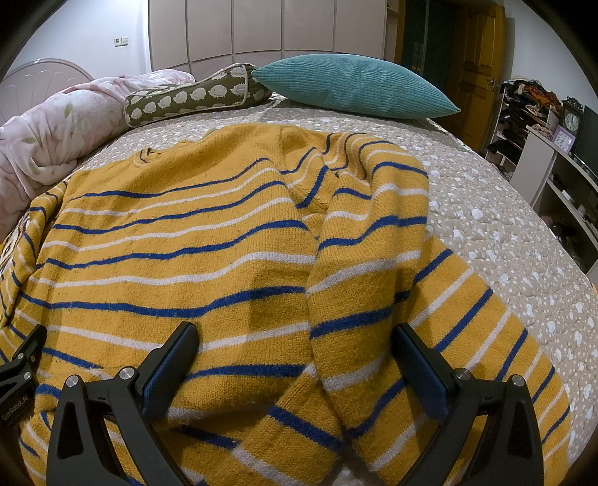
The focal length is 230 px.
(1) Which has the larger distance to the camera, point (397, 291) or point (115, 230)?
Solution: point (115, 230)
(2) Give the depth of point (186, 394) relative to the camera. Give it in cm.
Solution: 7.6
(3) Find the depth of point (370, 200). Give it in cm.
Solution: 12.4
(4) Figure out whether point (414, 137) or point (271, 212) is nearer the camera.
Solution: point (271, 212)
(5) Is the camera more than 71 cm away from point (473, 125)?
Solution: yes
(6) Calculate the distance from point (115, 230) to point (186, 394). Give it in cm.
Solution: 16.2
